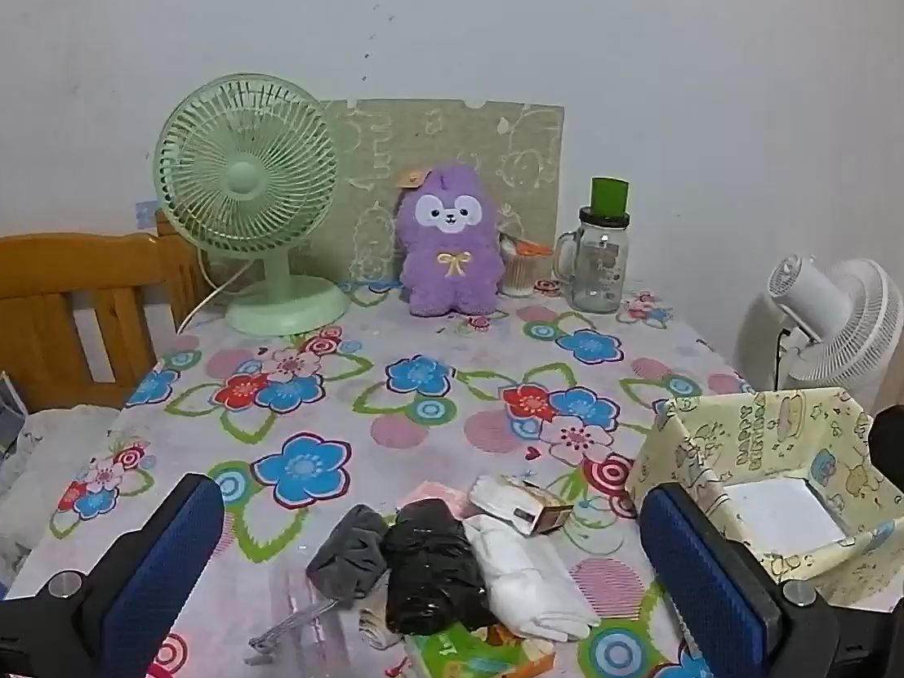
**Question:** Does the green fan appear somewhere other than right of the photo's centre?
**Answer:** yes

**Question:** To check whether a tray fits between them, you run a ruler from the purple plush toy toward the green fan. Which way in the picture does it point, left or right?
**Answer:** left

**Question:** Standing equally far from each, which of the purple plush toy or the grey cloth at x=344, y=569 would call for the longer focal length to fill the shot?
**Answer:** the grey cloth

